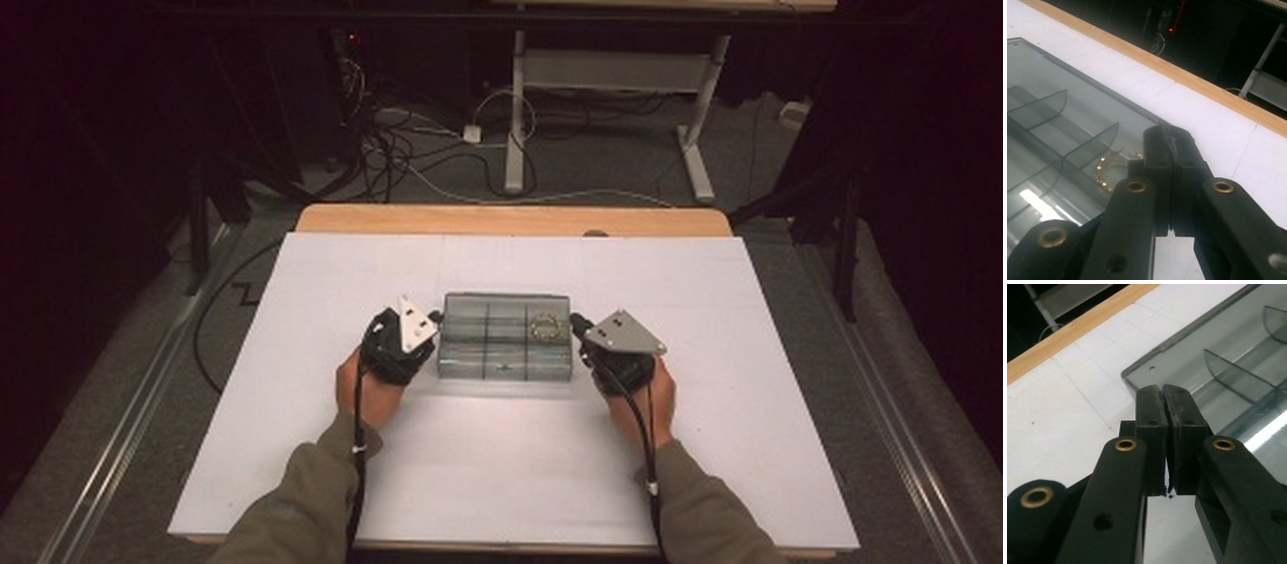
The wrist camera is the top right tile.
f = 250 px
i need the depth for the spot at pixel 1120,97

About 19.8 centimetres.

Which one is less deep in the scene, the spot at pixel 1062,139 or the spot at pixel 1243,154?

The spot at pixel 1062,139.

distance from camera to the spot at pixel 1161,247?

About 16.0 centimetres.

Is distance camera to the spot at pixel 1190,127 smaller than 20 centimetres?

No.

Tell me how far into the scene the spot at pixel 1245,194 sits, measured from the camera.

About 6.8 centimetres.

